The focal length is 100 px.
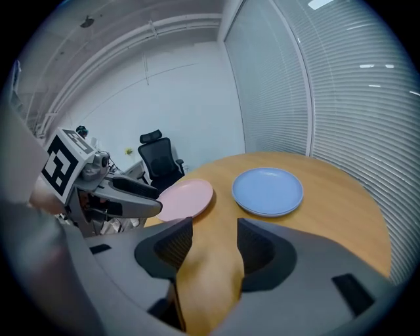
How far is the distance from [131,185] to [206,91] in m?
1.874

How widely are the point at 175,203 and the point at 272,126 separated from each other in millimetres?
1135

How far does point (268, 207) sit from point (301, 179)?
0.815ft

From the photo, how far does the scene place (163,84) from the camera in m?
1.366

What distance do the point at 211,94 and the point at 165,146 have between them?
3.844ft

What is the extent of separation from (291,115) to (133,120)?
2.392 m

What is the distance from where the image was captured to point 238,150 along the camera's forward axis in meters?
1.807

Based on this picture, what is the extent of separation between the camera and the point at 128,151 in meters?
1.647

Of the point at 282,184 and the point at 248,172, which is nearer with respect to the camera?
the point at 282,184

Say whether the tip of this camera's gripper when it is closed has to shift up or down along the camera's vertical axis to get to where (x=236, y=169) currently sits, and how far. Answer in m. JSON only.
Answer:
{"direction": "up", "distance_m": 0.047}

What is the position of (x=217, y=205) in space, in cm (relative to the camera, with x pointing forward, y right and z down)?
(35.9, 2.8, 13.9)

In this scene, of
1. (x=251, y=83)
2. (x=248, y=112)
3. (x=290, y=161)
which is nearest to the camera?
(x=290, y=161)

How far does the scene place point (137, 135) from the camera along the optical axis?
1639mm

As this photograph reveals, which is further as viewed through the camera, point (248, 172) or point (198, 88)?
point (198, 88)

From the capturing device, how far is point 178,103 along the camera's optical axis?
4.961 ft

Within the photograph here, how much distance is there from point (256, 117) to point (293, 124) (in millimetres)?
590

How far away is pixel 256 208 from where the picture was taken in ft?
0.981

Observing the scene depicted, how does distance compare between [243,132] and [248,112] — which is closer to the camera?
[248,112]

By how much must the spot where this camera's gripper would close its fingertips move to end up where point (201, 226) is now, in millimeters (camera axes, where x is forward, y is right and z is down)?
(180, -21, 130)

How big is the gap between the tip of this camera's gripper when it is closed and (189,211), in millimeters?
281

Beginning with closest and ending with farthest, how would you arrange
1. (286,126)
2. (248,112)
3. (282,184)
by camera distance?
(282,184)
(286,126)
(248,112)

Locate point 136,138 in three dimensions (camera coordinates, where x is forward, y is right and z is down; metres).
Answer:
(1.647, -1.454, -0.601)

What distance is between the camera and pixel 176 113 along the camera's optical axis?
1.577m

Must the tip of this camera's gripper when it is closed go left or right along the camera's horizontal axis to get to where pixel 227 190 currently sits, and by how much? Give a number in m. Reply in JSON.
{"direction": "right", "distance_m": 0.083}

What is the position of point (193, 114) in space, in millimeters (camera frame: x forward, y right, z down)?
(1592, -282, -942)

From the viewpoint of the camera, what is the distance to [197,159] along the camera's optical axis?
1.906m

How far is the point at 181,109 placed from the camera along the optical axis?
1.556 meters
